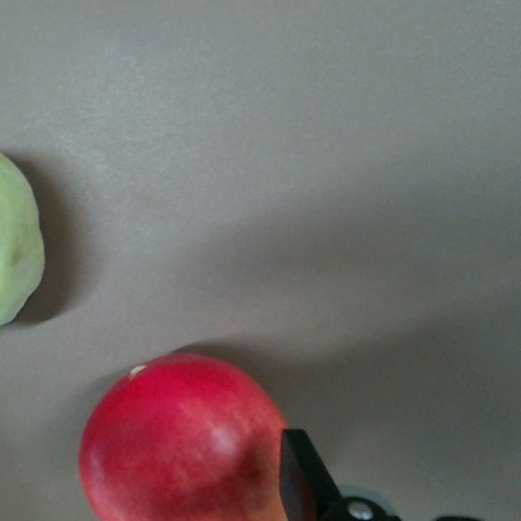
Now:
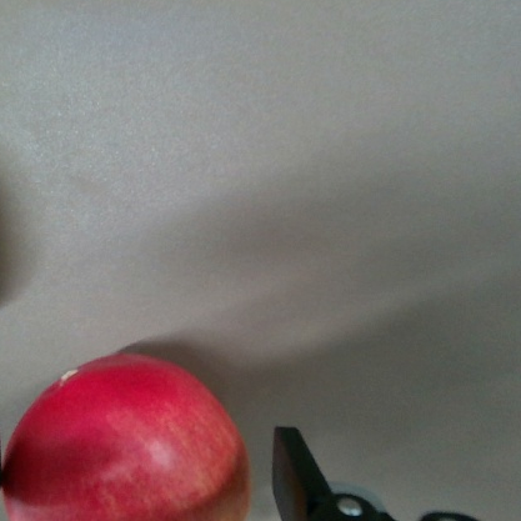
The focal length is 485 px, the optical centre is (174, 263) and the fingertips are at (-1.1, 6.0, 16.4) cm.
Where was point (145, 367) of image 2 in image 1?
[208, 364]
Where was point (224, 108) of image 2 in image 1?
[277, 135]
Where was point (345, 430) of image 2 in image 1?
[378, 427]
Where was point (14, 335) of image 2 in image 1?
[80, 335]
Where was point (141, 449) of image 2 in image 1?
[210, 432]
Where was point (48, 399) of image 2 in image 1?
[121, 390]
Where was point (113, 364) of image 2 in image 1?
[178, 361]
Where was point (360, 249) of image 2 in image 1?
[397, 264]
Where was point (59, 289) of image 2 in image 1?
[122, 294]
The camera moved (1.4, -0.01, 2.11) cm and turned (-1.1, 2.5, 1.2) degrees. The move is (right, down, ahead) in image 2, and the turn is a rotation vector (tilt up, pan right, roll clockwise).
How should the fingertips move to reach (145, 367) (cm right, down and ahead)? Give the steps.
In image 1: (208, 364)
Lens distortion: small
With the camera's turn undone = (208, 364) rotated by (1.1, -2.5, -1.2) degrees = (189, 354)
Shift in x = 189 − 145 = 44 px
Pixels from centre = 189 − 174 = 15 px
Depth = (focal length × move right − pixels from centre × move ahead) / shift = (485 × 1.4 − 15 × 2.11) / 44 = (679 − 31.65) / 44 = 647.35 / 44 = 14.7 cm
Right of the camera = (x − centre x) × depth / focal length = (145 − 174) × 14.7 / 485 = -0.9 cm
Down from the camera = (y − centre y) × depth / focal length = (367 − 263) × 14.7 / 485 = 3.2 cm
Offset = (right, down, depth) − fingertips = (-0.9, 3.2, 14.7) − (-1.1, 6.0, 16.4) = (0.2, -2.8, -1.7) cm
If I closed now, would that point be between the fingertips? no
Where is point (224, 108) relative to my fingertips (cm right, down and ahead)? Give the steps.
In image 1: (277, 135)
Lens distortion: small
With the camera's turn undone = (277, 135) rotated by (1.1, -2.5, -1.2) degrees = (253, 124)
Shift in x = 253 − 224 = 29 px
Pixels from centre = 253 − 174 = 79 px
Depth = (focal length × move right − pixels from centre × move ahead) / shift = (485 × 1.4 − 79 × 2.11) / 29 = (679 − 166.69) / 29 = 512.31 / 29 = 17.7 cm
Right of the camera = (x − centre x) × depth / focal length = (224 − 174) × 17.7 / 485 = 1.8 cm
Down from the camera = (y − centre y) × depth / focal length = (108 − 263) × 17.7 / 485 = -5.7 cm
Offset = (right, down, depth) − fingertips = (1.8, -5.7, 17.7) − (-1.1, 6.0, 16.4) = (2.9, -11.7, 1.3) cm
If I closed now, would that point be between the fingertips? no
